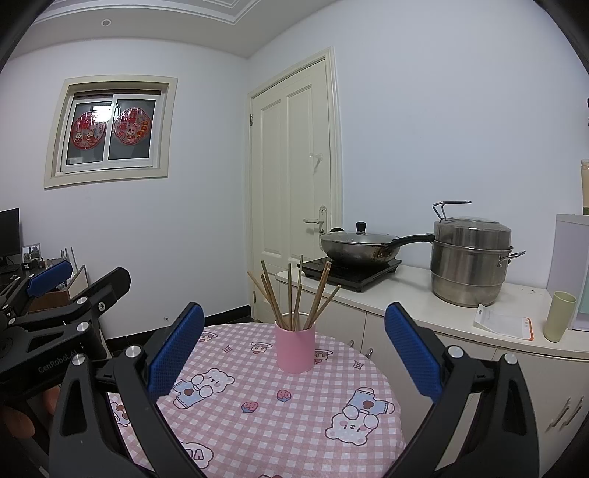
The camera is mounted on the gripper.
Of the two, the lidded wok at (x=359, y=245) and the steel steamer pot at (x=469, y=261), which is closest to the camera? Reply in plain English.
When the lidded wok at (x=359, y=245) and the steel steamer pot at (x=469, y=261) are compared by distance to the camera, the closer is the steel steamer pot.
Say the depth of point (x=140, y=152). Reply in plain English.
The distance from the camera to point (x=140, y=152) is 135.7 centimetres.
The white counter at (x=423, y=294) and point (x=215, y=146): which is further from the camera? Reply in plain English.
Comparing the white counter at (x=423, y=294) with point (x=215, y=146), the object at greater depth is point (x=215, y=146).
